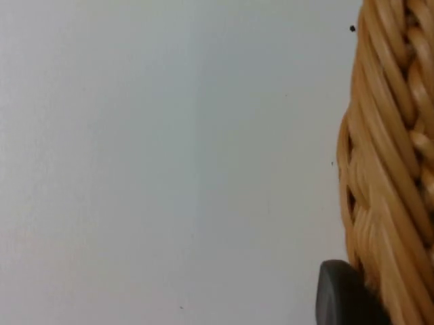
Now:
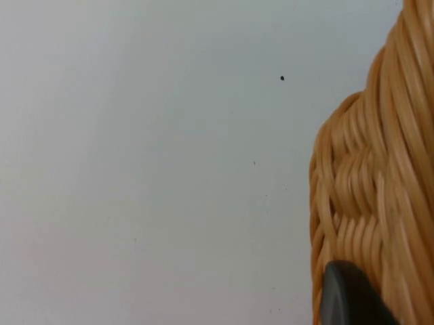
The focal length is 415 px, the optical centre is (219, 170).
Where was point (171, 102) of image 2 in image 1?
[209, 88]
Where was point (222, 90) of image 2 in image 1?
[276, 54]
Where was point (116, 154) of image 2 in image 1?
[148, 176]
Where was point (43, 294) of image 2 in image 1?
out of view
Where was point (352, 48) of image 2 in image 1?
out of view
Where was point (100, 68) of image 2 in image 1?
[103, 62]
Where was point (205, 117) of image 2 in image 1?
[260, 98]
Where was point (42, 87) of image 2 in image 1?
[33, 107]
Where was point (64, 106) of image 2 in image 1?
[67, 127]
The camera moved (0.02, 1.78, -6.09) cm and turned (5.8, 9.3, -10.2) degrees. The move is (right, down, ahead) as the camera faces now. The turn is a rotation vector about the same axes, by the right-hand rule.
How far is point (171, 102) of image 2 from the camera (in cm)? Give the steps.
In image 1: (209, 88)
Lens distortion: small
With the camera's turn undone = (209, 88) rotated by (-5.8, -9.3, 10.2) degrees = (153, 123)
Shift in y = 123 - 102 = 21 px
Pixels from centre = 123 - 170 = -47 px
Depth = (focal length * move down - pixels from centre * move ahead) / shift = (415 * 1.78 - (-47) * (-6.09)) / 21 = (738.7 - 286.23) / 21 = 452.47 / 21 = 21.5 cm
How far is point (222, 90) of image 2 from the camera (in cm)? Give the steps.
In image 1: (276, 54)
Lens distortion: small
With the camera's turn undone = (276, 54) rotated by (-5.8, -9.3, 10.2) degrees = (223, 105)
Shift in y = 105 - 90 = 15 px
Pixels from centre = 105 - 170 = -65 px
Depth = (focal length * move down - pixels from centre * move ahead) / shift = (415 * 1.78 - (-65) * (-6.09)) / 15 = (738.7 - 395.85) / 15 = 342.85 / 15 = 22.9 cm
